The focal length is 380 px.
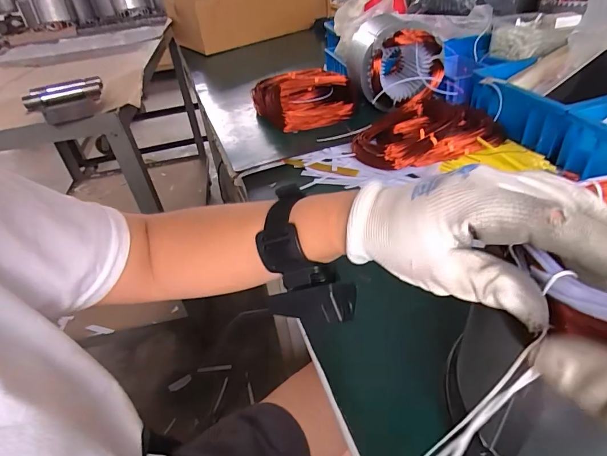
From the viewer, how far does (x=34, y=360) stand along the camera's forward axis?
22.7 centimetres

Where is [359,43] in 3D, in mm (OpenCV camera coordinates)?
(115, -378, 776)

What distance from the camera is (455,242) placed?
0.20 meters

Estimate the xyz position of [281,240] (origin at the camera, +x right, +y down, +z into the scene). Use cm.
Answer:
(-1.6, 0.9, 27.4)

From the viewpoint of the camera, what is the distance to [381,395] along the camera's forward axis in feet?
1.35

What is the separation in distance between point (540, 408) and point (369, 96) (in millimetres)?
584

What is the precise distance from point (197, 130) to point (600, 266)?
210.3cm

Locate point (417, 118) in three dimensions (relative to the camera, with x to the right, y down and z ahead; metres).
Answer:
(0.195, -0.187, 0.645)

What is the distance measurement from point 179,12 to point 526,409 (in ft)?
5.08

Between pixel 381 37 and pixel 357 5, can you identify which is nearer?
pixel 381 37

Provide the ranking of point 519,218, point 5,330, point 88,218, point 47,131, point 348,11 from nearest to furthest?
point 519,218, point 5,330, point 88,218, point 47,131, point 348,11

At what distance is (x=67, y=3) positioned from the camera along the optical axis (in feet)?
5.86

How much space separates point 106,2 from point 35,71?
2.170ft

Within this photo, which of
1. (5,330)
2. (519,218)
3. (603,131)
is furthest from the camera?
(603,131)

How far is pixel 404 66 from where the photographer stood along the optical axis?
2.563ft

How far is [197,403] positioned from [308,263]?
1.04m

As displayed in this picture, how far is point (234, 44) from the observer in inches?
52.53

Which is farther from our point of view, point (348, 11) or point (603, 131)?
point (348, 11)

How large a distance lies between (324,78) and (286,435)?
0.63 meters

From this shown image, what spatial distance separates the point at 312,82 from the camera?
2.472 feet

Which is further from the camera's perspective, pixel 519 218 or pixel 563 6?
pixel 563 6

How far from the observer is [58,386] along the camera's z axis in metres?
0.23

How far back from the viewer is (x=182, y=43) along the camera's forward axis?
1.47 m
